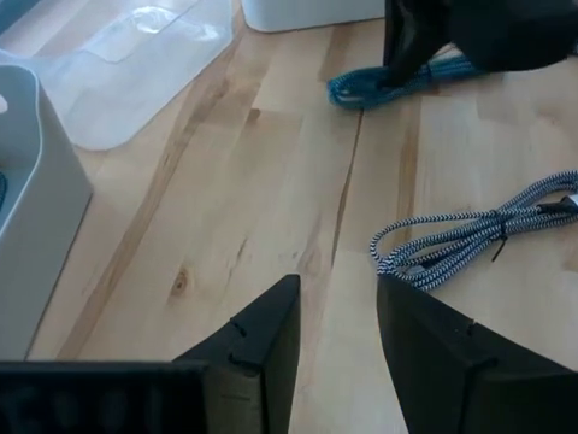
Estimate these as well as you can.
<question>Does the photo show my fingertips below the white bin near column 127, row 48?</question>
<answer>yes</answer>
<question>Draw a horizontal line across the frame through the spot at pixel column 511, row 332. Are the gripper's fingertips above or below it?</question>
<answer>above</answer>
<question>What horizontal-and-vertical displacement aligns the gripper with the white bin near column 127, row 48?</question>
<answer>left 0.171 metres and up 0.082 metres</answer>
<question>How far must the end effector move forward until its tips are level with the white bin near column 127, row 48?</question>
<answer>0.292 metres</answer>
